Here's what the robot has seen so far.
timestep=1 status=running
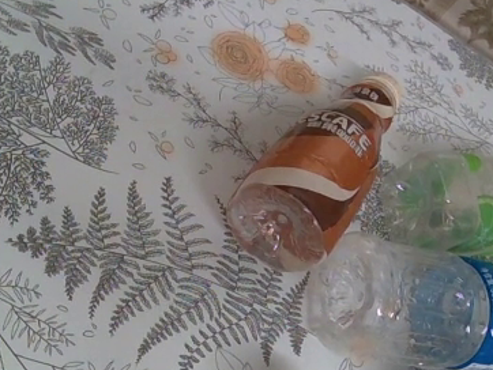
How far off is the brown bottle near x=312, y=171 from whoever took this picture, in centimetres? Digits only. 25.4
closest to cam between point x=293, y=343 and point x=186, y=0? point x=293, y=343
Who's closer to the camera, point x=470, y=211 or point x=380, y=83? point x=470, y=211
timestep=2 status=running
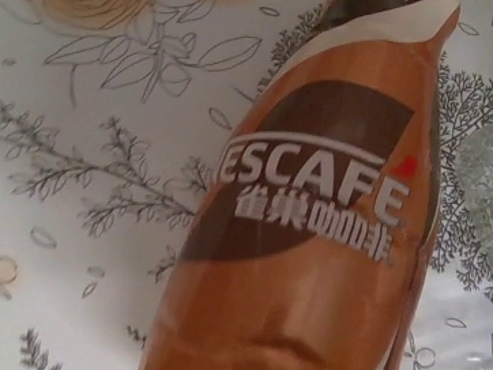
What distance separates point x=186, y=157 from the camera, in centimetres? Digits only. 16.2
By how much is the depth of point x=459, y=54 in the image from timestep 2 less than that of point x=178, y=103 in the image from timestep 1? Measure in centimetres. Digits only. 14.3
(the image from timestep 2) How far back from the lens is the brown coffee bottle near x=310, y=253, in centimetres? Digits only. 10.3
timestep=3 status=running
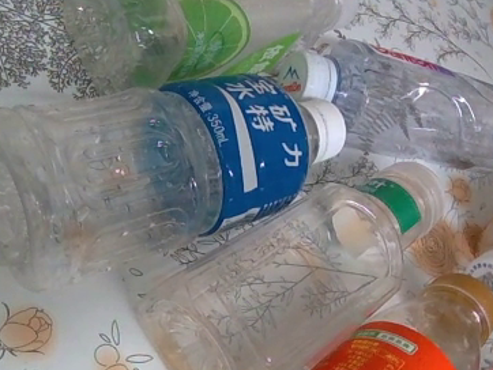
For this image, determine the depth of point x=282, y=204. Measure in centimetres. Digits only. 22.8
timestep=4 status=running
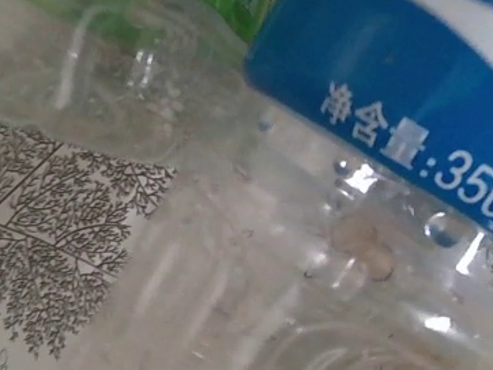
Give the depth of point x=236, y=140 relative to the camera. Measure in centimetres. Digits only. 12.0
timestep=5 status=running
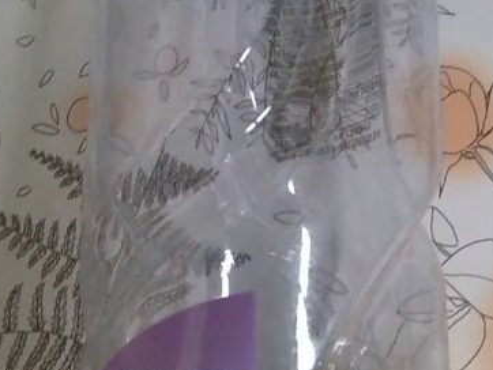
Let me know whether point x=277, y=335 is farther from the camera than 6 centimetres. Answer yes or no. yes
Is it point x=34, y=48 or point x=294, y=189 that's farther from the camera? point x=34, y=48
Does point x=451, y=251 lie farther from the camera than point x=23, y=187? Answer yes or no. no
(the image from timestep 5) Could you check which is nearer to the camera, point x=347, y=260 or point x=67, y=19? point x=347, y=260
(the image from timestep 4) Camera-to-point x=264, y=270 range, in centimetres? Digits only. 11.7
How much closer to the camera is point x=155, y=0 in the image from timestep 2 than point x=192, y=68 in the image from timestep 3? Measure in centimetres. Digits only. 7.3
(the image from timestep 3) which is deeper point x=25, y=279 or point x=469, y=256 point x=469, y=256
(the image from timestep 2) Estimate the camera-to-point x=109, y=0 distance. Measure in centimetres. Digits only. 16.3
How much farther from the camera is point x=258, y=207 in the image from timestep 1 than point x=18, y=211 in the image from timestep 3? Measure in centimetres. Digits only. 9.4
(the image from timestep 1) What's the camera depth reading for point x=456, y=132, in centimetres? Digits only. 41.4
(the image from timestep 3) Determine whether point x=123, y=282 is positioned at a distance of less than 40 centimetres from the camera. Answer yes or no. yes
